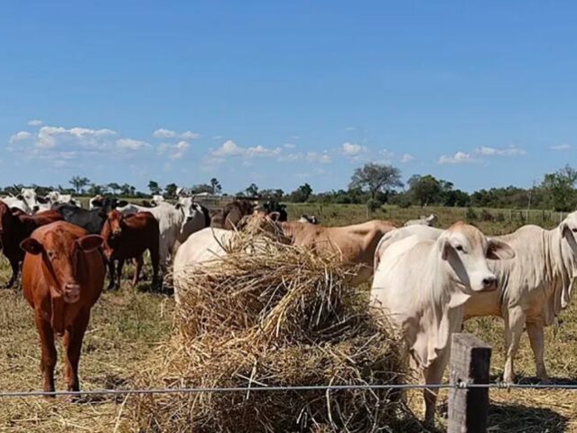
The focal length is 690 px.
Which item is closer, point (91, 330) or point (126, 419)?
point (126, 419)

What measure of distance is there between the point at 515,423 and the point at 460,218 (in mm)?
33726

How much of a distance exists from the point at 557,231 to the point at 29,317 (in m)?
6.62

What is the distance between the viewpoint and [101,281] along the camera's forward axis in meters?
6.29

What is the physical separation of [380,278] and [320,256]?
99 cm

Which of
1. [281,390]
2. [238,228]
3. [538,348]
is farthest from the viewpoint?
[538,348]

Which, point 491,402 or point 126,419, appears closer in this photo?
point 126,419

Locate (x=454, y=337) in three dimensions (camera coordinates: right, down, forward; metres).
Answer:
(0.77, 0.56, 3.18)

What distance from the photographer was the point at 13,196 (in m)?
22.1

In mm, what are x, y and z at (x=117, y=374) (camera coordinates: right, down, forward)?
(-1667, 1543, 6667)

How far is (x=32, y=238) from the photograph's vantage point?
5.81m

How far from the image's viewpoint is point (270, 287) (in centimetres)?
413

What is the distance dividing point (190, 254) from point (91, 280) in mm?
1449

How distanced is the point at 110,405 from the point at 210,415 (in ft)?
5.96

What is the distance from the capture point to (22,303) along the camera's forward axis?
33.3 feet

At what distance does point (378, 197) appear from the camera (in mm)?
65288

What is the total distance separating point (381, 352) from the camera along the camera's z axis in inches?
162

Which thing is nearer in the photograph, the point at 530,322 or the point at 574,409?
the point at 574,409

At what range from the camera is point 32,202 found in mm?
19668

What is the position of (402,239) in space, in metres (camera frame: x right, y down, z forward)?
(1.10, 0.22, 6.63)

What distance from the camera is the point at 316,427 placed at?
3880 mm

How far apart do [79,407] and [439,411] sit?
2.80 m

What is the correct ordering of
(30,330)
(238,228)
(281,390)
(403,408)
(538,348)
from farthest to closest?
(30,330) > (538,348) > (238,228) > (403,408) > (281,390)
